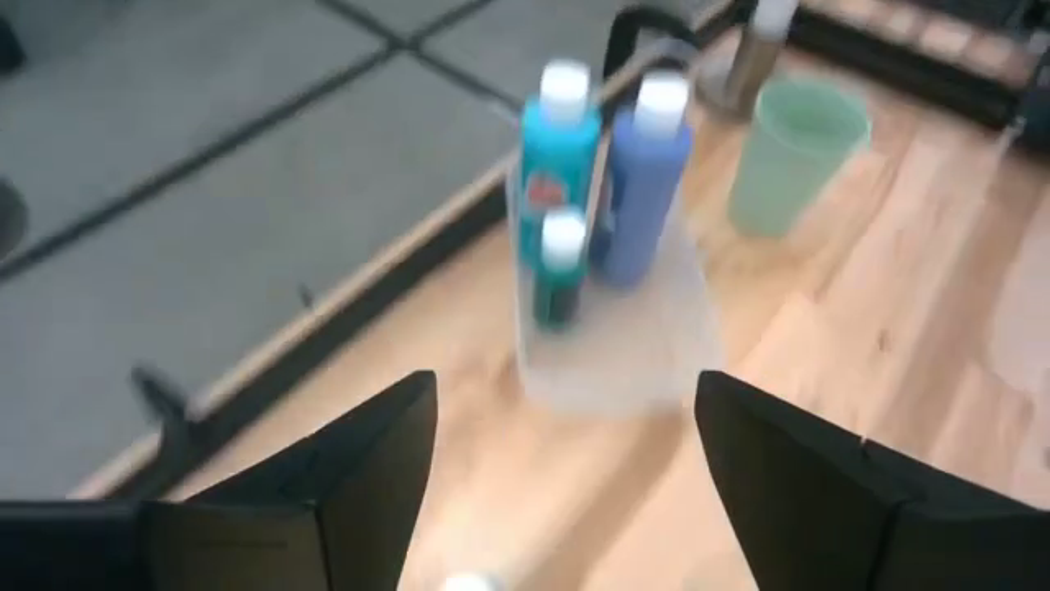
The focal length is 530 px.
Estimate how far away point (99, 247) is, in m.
1.515
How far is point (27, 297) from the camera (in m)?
1.423
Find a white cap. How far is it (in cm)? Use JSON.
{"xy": [566, 73], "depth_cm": 30.8}
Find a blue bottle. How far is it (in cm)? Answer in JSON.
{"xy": [560, 117], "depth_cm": 31.4}
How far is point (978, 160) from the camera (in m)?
0.520
